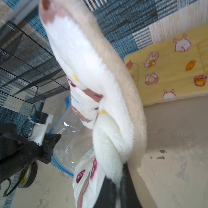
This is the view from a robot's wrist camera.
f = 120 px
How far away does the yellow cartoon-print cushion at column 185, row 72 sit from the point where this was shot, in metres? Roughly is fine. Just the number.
0.37
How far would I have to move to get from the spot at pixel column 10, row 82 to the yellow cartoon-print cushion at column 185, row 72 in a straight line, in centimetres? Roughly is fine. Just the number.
96
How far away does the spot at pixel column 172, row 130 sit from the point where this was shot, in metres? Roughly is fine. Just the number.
0.35
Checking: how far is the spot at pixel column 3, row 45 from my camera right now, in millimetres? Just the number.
568
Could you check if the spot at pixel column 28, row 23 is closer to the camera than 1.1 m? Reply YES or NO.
YES.
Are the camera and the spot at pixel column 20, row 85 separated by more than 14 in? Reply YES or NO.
YES.
